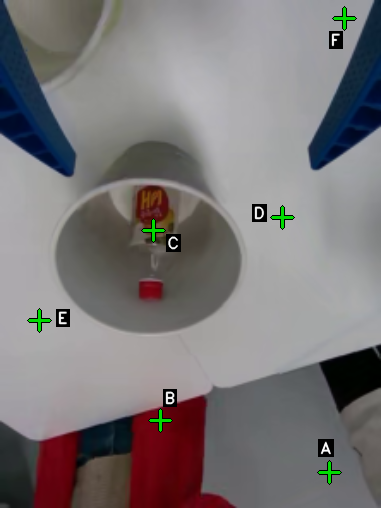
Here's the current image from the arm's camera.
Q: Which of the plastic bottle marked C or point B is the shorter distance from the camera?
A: The plastic bottle marked C.
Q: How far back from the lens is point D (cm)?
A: Approx. 56.4 centimeters.
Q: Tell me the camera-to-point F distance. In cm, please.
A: Approx. 39.2 centimeters.
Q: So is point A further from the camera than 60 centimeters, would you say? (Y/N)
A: Y.
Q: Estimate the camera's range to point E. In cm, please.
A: Approx. 66.4 centimeters.
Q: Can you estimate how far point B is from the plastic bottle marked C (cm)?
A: Approx. 71.5 centimeters.
